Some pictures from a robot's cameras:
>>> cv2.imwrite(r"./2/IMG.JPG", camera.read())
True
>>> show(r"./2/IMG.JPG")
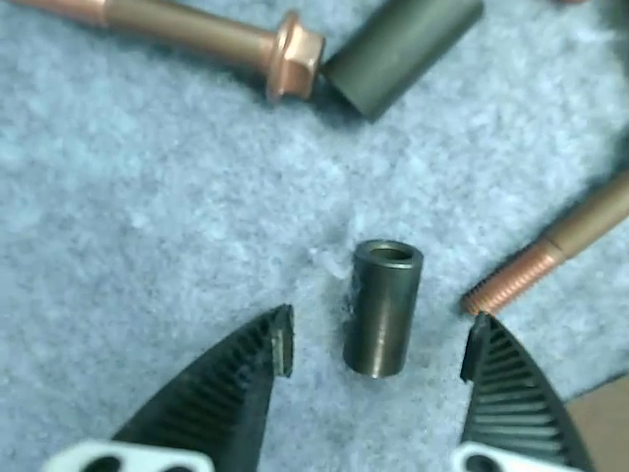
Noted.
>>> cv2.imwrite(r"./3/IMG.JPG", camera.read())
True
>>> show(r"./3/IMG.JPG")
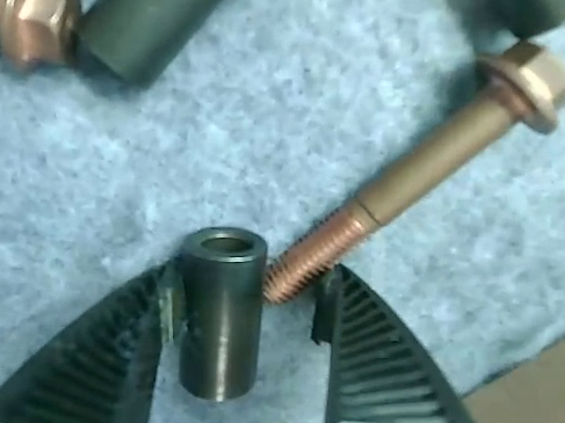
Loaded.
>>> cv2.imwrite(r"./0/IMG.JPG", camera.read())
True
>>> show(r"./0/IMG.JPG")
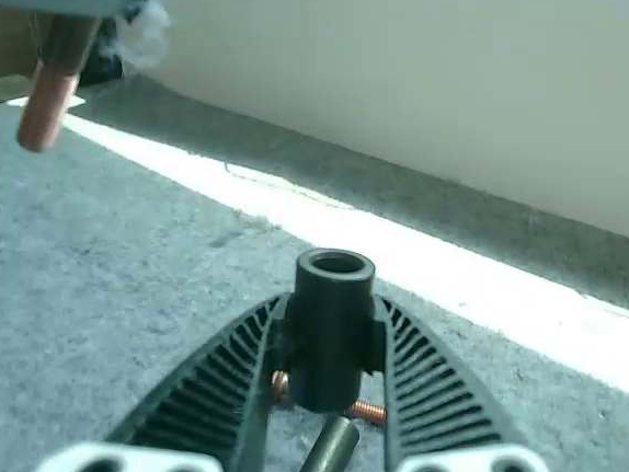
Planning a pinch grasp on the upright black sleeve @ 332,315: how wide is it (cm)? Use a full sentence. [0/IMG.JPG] For the upright black sleeve @ 332,315, the width is 2.0 cm.
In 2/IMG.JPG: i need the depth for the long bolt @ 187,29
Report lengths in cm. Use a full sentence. The long bolt @ 187,29 has a depth from the camera of 9.7 cm.
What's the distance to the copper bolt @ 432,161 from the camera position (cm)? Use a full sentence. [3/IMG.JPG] The distance from the camera to the copper bolt @ 432,161 is 10.9 cm.
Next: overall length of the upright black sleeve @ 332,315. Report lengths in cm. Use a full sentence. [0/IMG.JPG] In real life, the upright black sleeve @ 332,315 is about 3.8 cm long.
